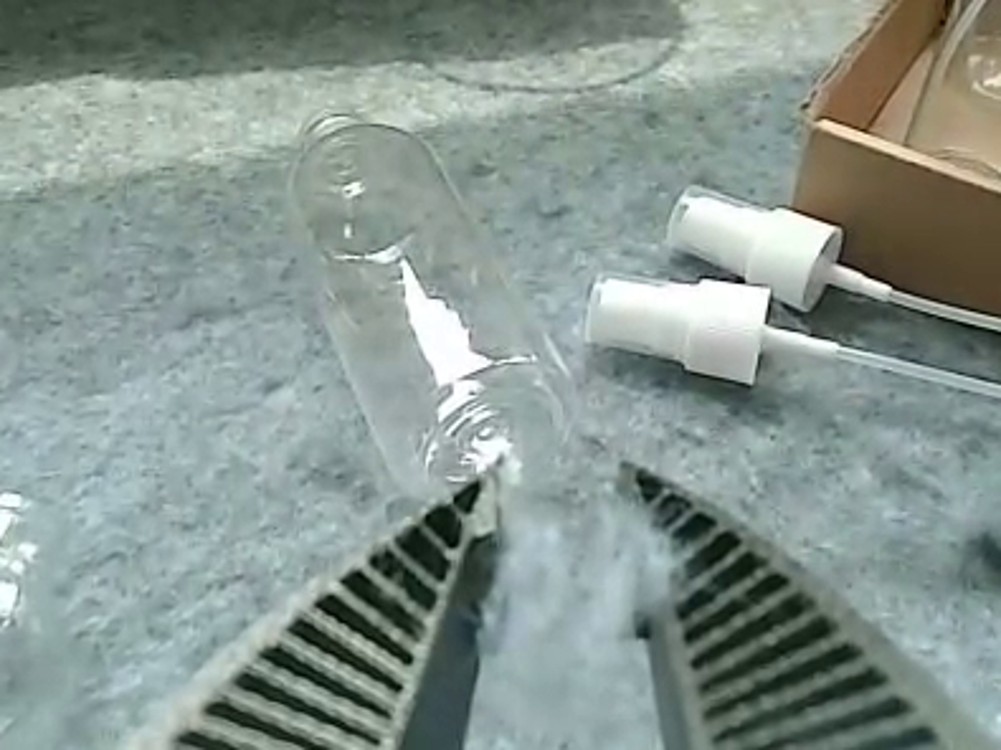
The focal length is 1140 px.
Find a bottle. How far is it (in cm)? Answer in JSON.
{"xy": [462, 388], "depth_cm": 26.4}
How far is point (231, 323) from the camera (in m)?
0.273
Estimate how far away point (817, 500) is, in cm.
24.9
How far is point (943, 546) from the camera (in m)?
0.243
